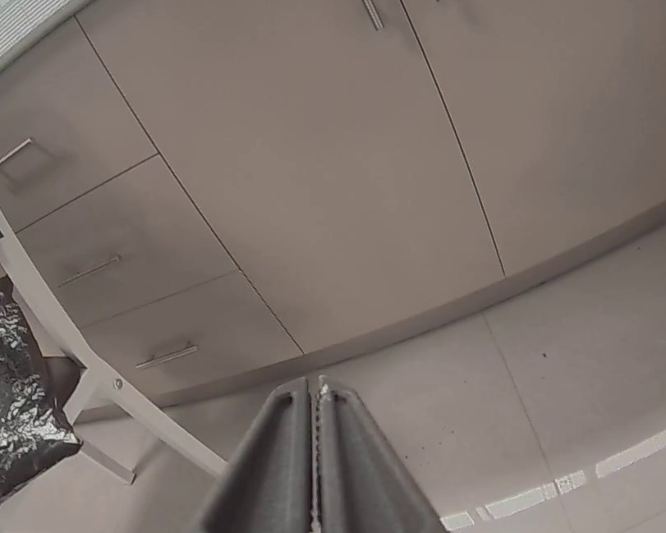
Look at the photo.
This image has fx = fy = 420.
How far apart are the surface at (269, 250) and the surface at (554, 499) in real space, point to point?
Answer: A straight line from the surface at (269, 250) to the surface at (554, 499) would be 53.9 centimeters long.
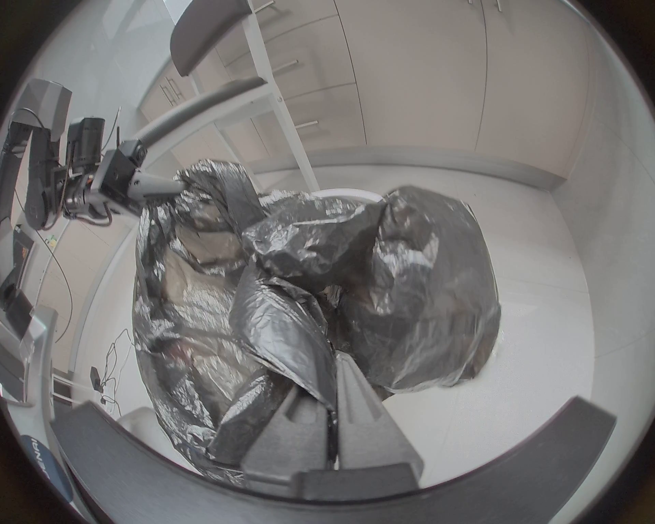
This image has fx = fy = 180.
How far apart are the surface at (178, 209) and the surface at (450, 183) in real space, point to point?
Answer: A straight line from the surface at (178, 209) to the surface at (450, 183) would be 73.6 centimeters long.
